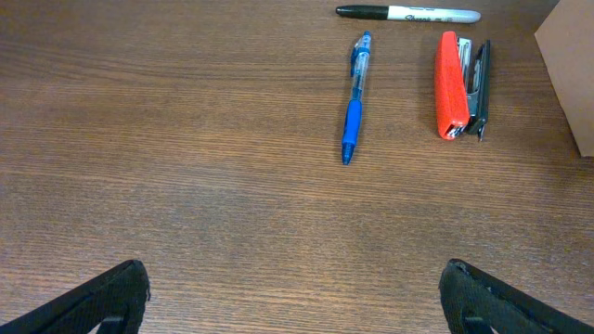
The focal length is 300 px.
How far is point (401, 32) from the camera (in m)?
0.290
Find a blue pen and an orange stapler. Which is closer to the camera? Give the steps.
Blue pen: pixel (359, 56), depth ~ 26.8 cm
Orange stapler: pixel (460, 97), depth ~ 22.4 cm
Compare the depths: 22.4 < 26.8
Closer to the camera: orange stapler
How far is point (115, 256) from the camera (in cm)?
20.6
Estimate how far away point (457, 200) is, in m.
0.210
